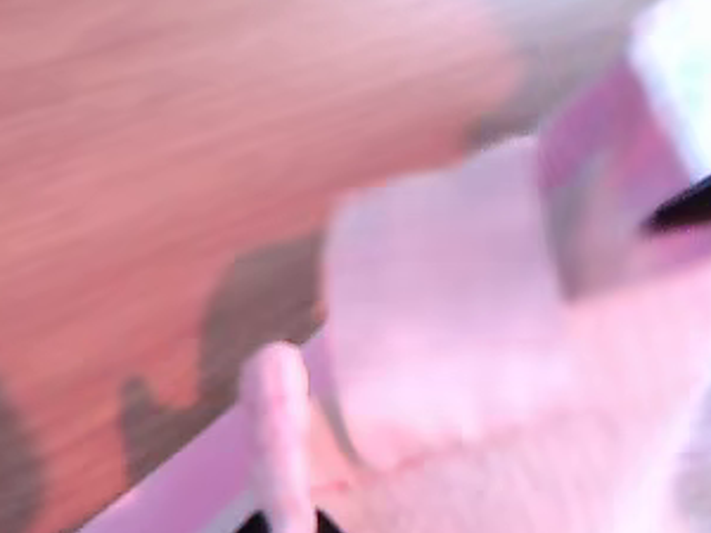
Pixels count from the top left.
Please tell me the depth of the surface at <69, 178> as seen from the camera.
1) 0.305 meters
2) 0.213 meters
2
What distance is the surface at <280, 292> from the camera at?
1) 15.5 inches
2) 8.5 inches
2
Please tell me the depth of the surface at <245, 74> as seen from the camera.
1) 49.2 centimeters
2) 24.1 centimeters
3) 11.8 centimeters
2
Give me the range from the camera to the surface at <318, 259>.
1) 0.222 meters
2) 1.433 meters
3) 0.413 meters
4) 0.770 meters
1
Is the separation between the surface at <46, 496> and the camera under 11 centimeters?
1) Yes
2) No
2
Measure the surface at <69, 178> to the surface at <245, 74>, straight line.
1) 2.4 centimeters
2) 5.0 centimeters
2
